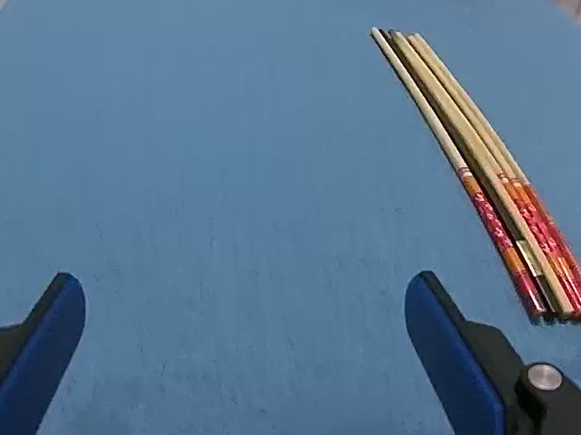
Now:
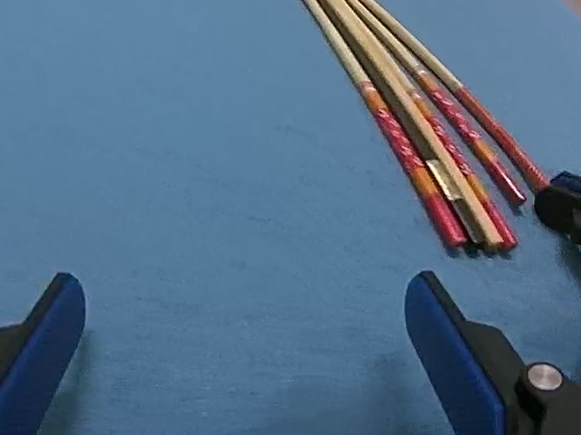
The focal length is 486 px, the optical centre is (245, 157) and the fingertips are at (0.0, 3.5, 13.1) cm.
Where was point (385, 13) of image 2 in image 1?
[475, 97]
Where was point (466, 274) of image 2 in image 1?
[541, 338]
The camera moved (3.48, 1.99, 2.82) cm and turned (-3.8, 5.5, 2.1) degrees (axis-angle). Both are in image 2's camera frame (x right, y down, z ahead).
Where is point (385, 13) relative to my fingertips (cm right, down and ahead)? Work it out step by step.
In image 1: (475, 97)
Lens distortion: large, but it has little effect on this depth
Corrected for the turn = (475, 97) rotated by (3.8, -5.5, -2.1) degrees = (420, 60)
Disparity in y = 60 - 13 = 47 px
Pixels from centre = 60 - 157 = -97 px
Depth = (focal length · move down - pixels from centre · move ahead) / disparity = (486 · 1.99 - (-97) · 2.82) / 47 = (967.14 - (-273.54)) / 47 = 1240.68 / 47 = 26.4 cm
Right of the camera ≈ 8.0 cm
Down from the camera ≈ -8.3 cm
Offset = (right, down, depth) - fingertips = (8.0, -8.3, 26.4) - (0.0, 3.5, 13.1) = (8.0, -11.8, 13.3) cm
Between the fingers? no
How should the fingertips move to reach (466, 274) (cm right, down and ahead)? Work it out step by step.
In image 1: (541, 338)
Lens distortion: too large to triangulate
Depth ≈ 15.4 cm
Right of the camera ≈ 7.7 cm
Down from the camera ≈ 4.1 cm
Offset = (right, down, depth) - fingertips = (7.7, 4.1, 15.4) - (0.0, 3.5, 13.1) = (7.7, 0.6, 2.3) cm
Between the fingers? no
